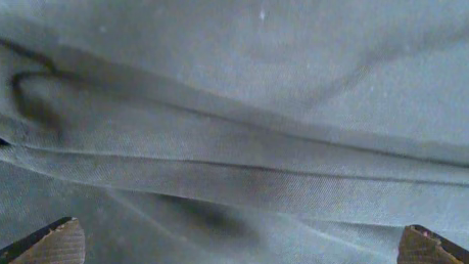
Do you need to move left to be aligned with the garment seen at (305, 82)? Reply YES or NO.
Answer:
NO.
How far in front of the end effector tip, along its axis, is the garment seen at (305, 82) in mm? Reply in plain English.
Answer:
Still 103 mm.
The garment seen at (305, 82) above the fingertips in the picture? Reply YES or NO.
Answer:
YES.
